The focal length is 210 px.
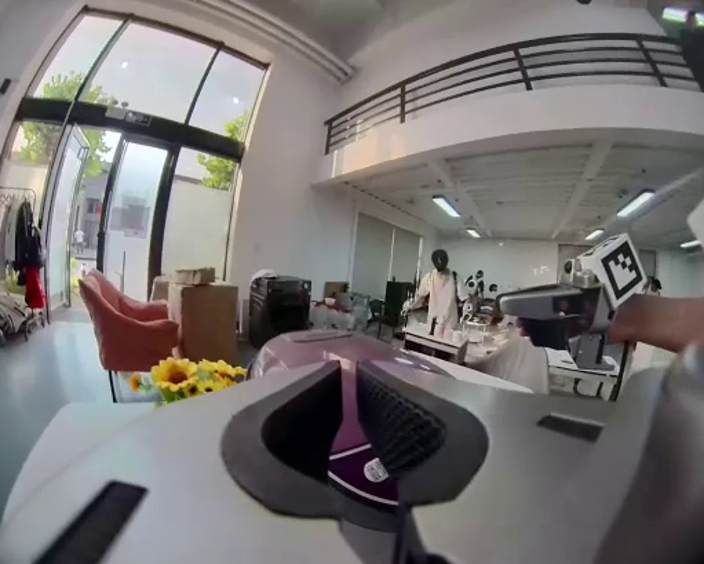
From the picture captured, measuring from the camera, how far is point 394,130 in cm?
210.2

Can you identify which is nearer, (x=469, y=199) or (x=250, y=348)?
(x=250, y=348)

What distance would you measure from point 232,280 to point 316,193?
1.995m

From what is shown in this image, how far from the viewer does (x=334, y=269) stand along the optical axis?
3.998 m

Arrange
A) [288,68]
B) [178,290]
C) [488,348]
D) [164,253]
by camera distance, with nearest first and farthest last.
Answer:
[178,290] < [164,253] < [288,68] < [488,348]

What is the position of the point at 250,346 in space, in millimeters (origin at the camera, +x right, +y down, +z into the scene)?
(-1256, 826, 2411)

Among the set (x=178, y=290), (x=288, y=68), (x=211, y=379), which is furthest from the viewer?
(x=288, y=68)

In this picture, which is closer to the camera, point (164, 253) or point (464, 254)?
point (164, 253)

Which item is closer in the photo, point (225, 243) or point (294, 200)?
point (225, 243)

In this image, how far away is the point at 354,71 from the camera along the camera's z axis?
2816 millimetres

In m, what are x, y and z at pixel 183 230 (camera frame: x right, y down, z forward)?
(-2.252, -0.637, 2.274)

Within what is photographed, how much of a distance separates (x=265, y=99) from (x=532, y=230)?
6.396 meters

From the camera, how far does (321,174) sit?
10.025 feet

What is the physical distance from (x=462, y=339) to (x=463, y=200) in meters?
3.009

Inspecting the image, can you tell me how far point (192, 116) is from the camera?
6.332 feet

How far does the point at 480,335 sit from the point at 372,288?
2.606 metres

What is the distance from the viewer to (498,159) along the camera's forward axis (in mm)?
2086

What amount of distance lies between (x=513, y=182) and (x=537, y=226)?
2.687 meters

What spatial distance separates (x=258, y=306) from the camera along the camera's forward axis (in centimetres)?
226.9

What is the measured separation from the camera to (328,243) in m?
3.790

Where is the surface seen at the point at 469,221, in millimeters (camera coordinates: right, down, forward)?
(2975, -1483, 4737)

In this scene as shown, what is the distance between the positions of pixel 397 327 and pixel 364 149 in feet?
12.172

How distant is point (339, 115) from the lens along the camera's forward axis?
293.5 centimetres
